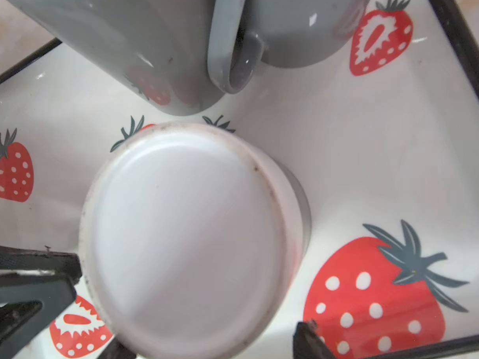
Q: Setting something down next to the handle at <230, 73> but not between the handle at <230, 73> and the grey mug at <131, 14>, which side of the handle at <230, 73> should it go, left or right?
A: Right
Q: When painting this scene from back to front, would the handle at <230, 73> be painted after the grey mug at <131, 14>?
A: No
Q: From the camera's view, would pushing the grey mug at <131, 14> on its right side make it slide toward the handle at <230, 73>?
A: No
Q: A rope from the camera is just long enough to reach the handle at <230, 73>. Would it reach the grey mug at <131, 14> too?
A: Yes
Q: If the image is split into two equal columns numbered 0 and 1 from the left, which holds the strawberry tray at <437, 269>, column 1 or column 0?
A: Column 1
